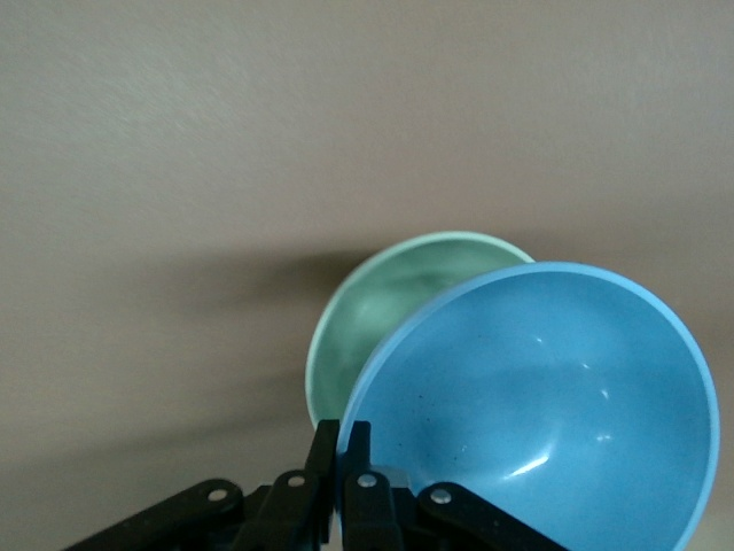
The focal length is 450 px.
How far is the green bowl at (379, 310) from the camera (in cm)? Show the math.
Real size ≈ 11.3 cm
Edges: (305, 378), (482, 234)
Apparent size = sqrt((482 - 305)^2 + (378 - 234)^2) = 228 px
Distance from the camera = focal length * real size / apparent size = 450 * 11.3 / 228 = 22.3 cm
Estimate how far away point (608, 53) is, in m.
0.26
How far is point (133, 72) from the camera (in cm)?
20.7
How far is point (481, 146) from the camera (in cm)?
25.5
